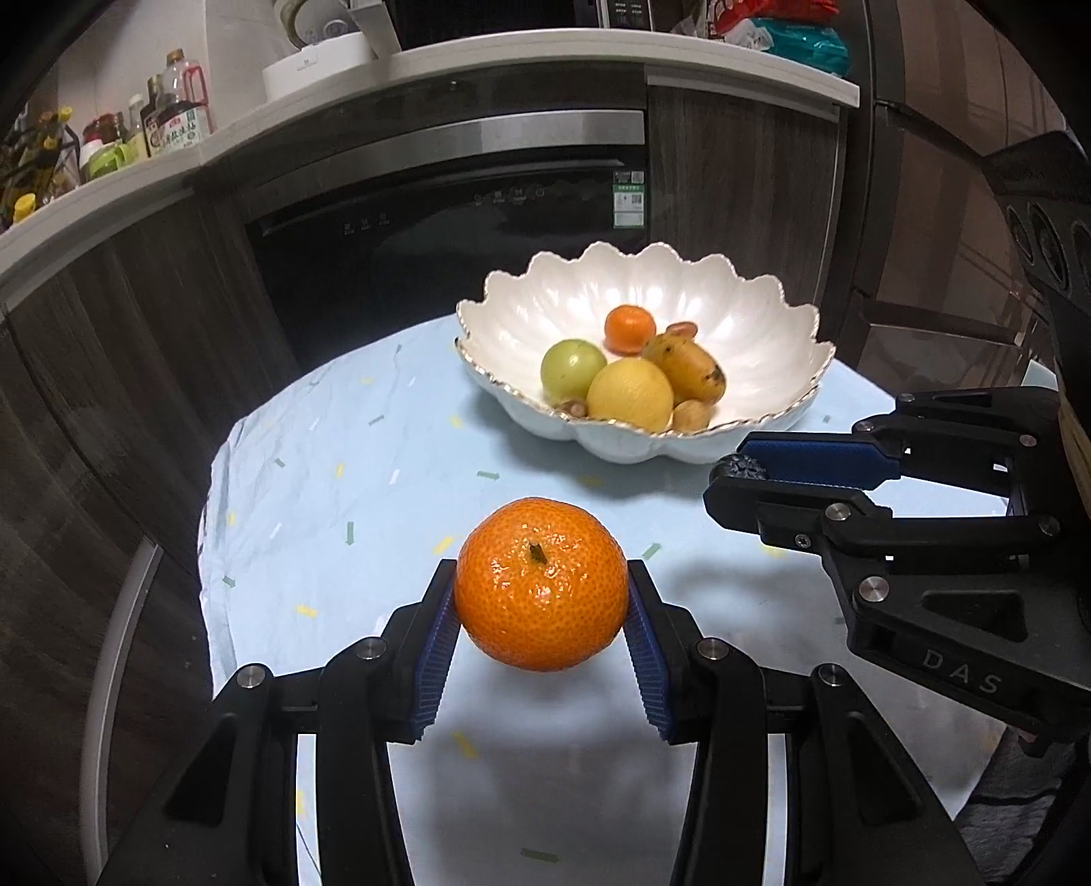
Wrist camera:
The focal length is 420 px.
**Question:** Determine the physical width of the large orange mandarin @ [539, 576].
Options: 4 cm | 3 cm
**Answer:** 4 cm

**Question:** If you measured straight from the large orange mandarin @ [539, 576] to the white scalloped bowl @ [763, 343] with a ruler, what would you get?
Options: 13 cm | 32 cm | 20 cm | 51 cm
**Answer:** 32 cm

